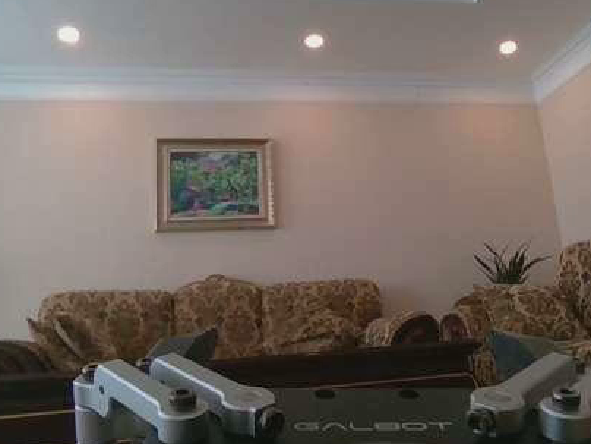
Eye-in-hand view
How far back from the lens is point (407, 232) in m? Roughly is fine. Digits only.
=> 4.0
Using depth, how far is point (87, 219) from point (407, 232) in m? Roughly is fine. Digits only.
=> 2.1
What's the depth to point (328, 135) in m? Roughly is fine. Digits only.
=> 4.1
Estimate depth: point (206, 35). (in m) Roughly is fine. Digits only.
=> 3.6
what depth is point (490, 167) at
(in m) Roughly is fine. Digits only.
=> 4.2
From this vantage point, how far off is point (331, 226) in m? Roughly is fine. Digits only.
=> 3.9
